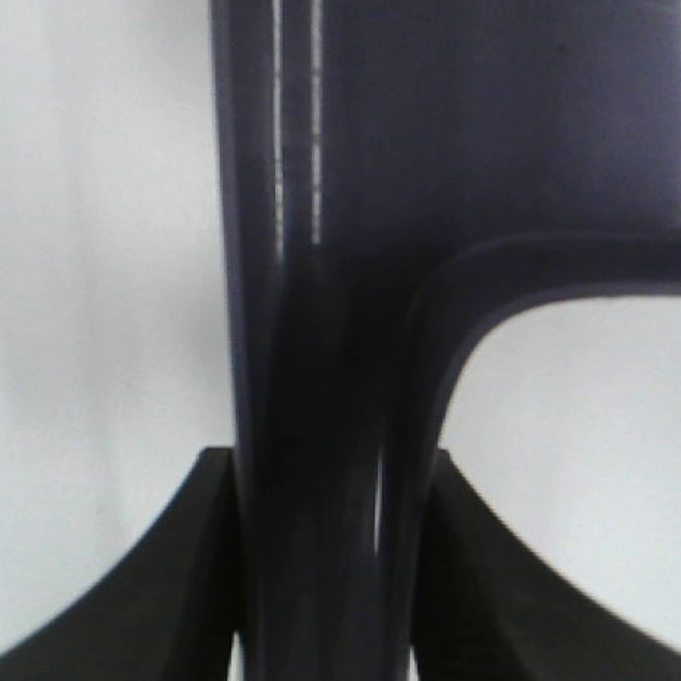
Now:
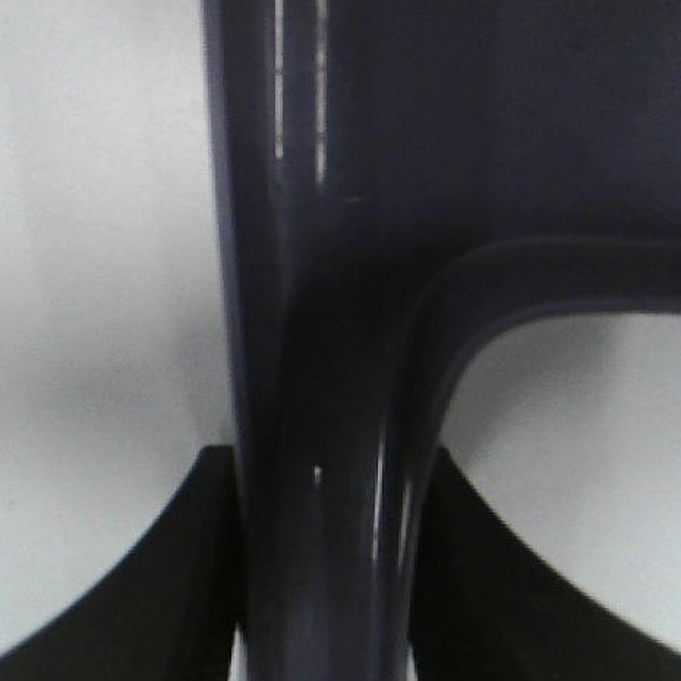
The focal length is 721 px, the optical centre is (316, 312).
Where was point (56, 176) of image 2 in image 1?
[147, 273]
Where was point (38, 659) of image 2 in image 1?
on the gripper
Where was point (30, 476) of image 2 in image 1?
[103, 490]
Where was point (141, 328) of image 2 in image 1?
[195, 377]
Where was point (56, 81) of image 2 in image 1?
[153, 213]
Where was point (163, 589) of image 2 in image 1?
on the gripper
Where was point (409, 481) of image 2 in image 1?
on the gripper
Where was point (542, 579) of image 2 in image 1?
on the gripper
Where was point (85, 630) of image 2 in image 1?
on the gripper
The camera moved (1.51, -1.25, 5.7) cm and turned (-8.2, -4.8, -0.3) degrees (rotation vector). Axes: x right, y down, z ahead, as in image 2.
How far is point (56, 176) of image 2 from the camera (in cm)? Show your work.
Match in image 1: (147, 273)
Lens distortion: small
With the camera's turn undone = (147, 273) rotated by (8.2, 4.8, 0.3) degrees = (208, 169)
Disparity in x = 208 - 56 = 152 px
Pixels from centre = 208 - 316 = -108 px
Depth = (focal length * move right - pixels from centre * move ahead) / disparity = (721 * 1.51 - (-108) * 5.7) / 152 = (1088.71 - (-615.6)) / 152 = 1704.31 / 152 = 11.2 cm
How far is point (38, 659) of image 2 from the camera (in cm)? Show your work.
Match in image 1: it moves with the camera, so can't triangulate
Depth by eye: about 6.6 cm
